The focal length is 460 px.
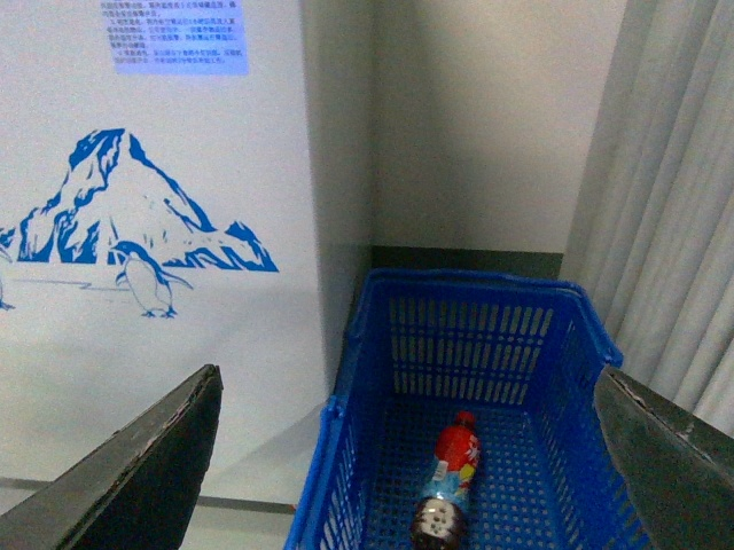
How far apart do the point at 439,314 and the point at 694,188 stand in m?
0.368

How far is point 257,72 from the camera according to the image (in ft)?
1.047

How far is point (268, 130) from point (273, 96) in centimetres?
2.4

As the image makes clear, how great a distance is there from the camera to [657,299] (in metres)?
0.590

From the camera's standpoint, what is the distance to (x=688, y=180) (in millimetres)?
511

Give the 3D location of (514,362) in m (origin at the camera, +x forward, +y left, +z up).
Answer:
(0.757, -0.244, -0.137)

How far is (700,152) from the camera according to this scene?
49.2cm

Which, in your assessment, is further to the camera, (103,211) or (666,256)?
(666,256)

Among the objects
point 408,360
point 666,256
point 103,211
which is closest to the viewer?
point 103,211

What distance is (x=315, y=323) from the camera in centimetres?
43.9

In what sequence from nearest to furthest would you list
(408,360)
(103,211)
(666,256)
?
(103,211) < (666,256) < (408,360)

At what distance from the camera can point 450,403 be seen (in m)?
0.799

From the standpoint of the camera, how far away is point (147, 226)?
1.266 ft

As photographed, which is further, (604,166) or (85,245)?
(604,166)

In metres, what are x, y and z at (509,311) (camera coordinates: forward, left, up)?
(0.701, -0.218, -0.047)

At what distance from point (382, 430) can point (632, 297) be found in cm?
44.1

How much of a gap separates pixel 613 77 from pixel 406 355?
52.7 centimetres

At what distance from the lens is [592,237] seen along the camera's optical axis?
2.662 ft

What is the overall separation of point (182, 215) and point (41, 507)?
347 millimetres

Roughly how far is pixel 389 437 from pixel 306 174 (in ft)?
1.707

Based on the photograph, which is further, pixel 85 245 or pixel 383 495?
pixel 383 495

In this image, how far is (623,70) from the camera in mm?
651

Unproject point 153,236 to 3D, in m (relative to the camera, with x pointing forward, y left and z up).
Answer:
(0.391, 0.184, 0.038)
